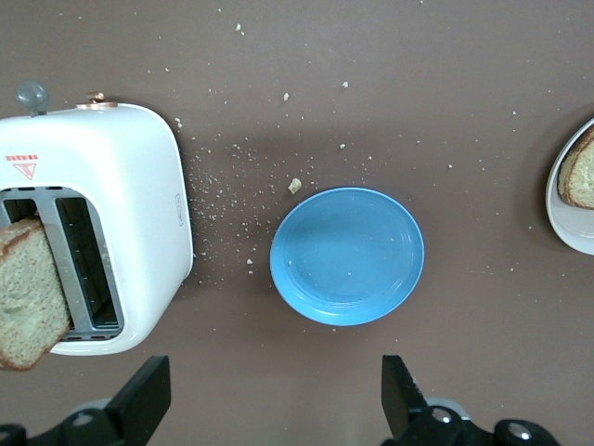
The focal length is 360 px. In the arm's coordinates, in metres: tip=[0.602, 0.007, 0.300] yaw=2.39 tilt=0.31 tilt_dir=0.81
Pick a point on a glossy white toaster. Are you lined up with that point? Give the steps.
Glossy white toaster: at (129, 215)
Where the gripper would land: (291, 180)
Gap right in the picture: about -0.132 m
Gap up in the picture: about 0.016 m, after correcting for the viewing angle (in raw pixels, the point is below the landing spot)
Picture right, in the arm's axes = (cos(yaw), sin(yaw)) = (cos(2.39), sin(2.39)) = (-0.731, 0.683)
Picture up, in the arm's axes = (-sin(yaw), cos(yaw)) = (-0.683, -0.731)
Move = gap right * picture right + gap up * picture up = -0.132 * (-0.731, 0.683) + 0.016 * (-0.683, -0.731) = (0.086, -0.102) m
New position = tip + move = (0.602, 0.007) + (0.086, -0.102) = (0.688, -0.095) m
Length of the move = sqrt(0.086^2 + (-0.102)^2) = 0.133 m
Lined up (within 0.02 m)? 0.133 >= 0.02, so no
